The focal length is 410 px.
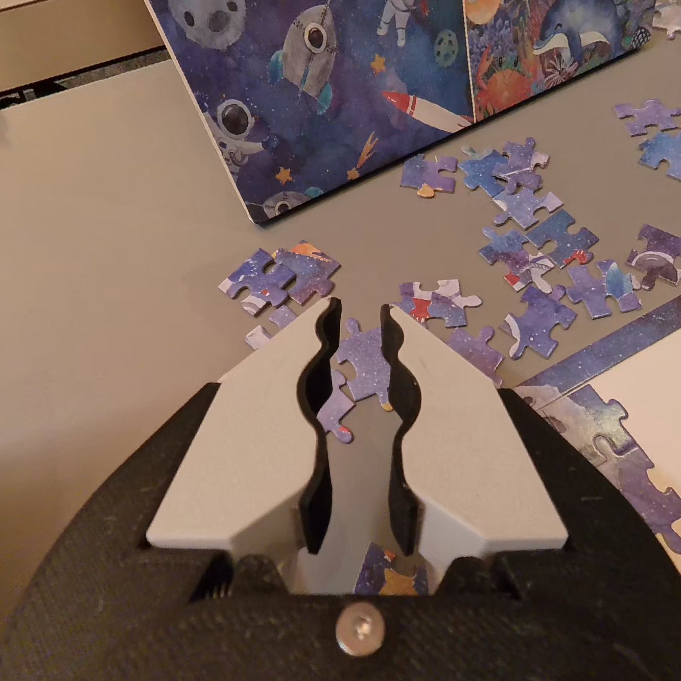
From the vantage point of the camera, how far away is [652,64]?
0.273 m

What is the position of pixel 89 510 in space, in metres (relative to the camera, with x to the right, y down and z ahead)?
(-0.041, 0.028, 0.071)

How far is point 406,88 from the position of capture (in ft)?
0.747

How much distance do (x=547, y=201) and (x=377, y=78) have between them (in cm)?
11.6

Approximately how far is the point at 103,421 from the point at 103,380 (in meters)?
0.021

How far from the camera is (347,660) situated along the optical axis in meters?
0.047

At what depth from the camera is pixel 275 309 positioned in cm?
21.4

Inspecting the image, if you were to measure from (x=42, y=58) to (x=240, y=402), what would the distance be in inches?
14.01

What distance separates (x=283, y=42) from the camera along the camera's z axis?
196mm

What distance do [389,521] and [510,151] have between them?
221 millimetres

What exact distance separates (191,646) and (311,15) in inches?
9.30

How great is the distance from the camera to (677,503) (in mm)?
161

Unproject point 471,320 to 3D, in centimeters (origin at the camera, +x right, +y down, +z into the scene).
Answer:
(6.7, -1.0, 20.5)

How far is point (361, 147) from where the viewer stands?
0.233 meters

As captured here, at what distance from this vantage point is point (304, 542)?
0.241 ft

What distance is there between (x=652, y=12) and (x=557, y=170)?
0.141 meters

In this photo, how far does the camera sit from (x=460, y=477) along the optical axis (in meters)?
0.072

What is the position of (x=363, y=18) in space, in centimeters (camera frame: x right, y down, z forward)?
(1.2, -15.7, 20.4)
